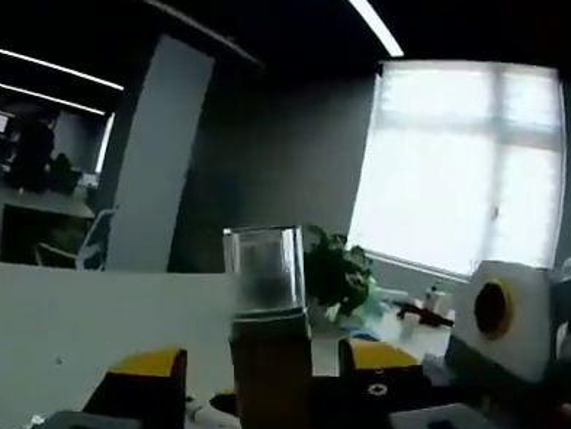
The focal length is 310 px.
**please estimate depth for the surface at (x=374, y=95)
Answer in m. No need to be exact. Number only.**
2.7

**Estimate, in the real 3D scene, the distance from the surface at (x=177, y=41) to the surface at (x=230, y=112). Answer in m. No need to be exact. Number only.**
1.2

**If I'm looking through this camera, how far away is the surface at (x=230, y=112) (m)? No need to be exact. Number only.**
3.8

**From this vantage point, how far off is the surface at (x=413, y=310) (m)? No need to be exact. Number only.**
1.4

